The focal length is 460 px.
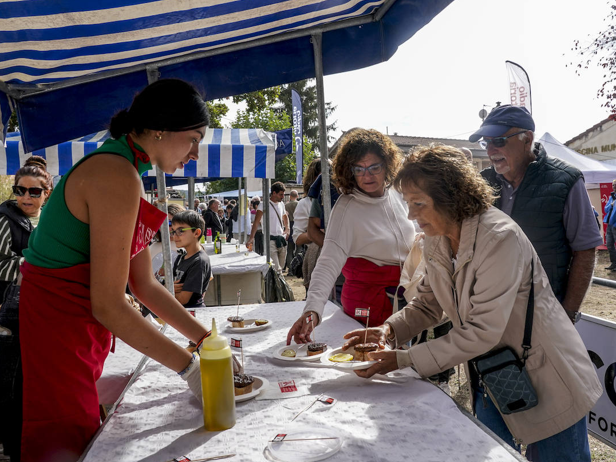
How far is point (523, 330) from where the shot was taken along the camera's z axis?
1.50 meters

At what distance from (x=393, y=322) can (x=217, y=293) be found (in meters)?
4.20

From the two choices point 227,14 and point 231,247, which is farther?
point 231,247

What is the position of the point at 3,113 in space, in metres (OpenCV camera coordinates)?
(-1.97, -0.76, 3.14)

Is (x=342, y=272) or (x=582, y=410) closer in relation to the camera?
(x=582, y=410)

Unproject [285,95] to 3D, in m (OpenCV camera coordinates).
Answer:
(-1.71, -10.48, 36.12)

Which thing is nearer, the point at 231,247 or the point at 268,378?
the point at 268,378

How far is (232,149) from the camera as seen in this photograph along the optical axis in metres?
6.51

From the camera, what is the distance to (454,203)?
1.57 meters

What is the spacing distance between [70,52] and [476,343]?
2631 mm

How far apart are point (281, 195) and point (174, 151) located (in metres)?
7.69

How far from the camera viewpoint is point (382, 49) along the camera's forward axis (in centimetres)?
310

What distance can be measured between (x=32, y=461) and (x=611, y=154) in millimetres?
23143

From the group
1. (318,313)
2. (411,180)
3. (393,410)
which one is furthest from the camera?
(318,313)

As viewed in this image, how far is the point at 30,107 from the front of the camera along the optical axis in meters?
3.34

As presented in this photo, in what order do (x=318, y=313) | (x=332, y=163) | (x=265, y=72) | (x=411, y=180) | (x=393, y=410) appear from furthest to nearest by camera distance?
1. (x=265, y=72)
2. (x=332, y=163)
3. (x=318, y=313)
4. (x=411, y=180)
5. (x=393, y=410)

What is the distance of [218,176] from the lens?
6734 millimetres

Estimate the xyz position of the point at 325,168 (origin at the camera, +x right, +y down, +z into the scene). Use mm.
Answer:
(122, -425, 3149)

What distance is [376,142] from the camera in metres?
2.51

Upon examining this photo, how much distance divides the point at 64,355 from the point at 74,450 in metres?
0.26

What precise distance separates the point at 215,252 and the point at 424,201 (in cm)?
632

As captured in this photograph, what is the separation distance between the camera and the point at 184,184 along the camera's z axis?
792 inches

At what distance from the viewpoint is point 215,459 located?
1126 millimetres
